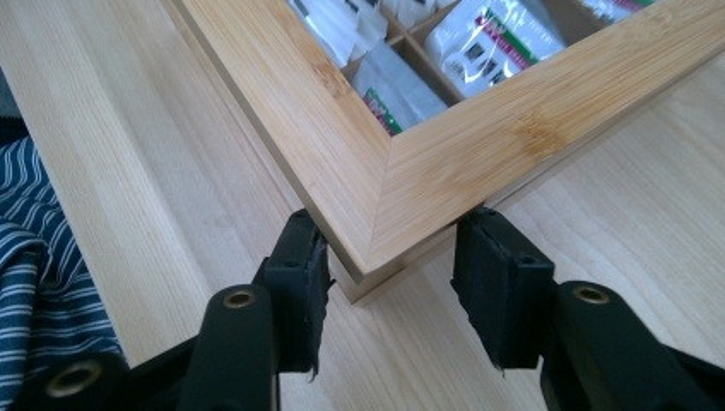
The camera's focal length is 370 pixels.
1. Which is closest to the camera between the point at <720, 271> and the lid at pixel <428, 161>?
the lid at pixel <428, 161>
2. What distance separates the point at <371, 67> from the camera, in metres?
0.152 m
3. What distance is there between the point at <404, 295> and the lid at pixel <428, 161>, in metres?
0.128 m
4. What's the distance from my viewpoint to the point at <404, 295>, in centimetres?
20.0 cm
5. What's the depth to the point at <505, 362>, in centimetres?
7.7 cm
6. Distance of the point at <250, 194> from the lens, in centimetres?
22.0 cm
